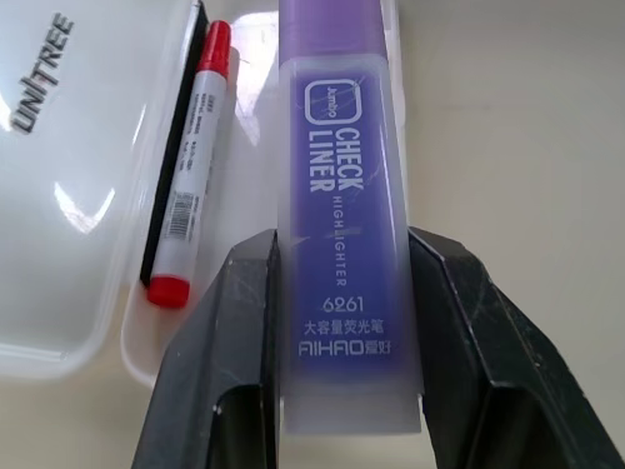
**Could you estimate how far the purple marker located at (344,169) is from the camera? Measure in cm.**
9.2 cm

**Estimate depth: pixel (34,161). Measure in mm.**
160 mm

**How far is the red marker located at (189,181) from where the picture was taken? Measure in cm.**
17.8 cm

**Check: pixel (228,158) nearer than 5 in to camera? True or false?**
False

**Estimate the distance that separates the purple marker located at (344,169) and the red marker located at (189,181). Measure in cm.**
10.0 cm

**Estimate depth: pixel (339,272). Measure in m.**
0.085 m

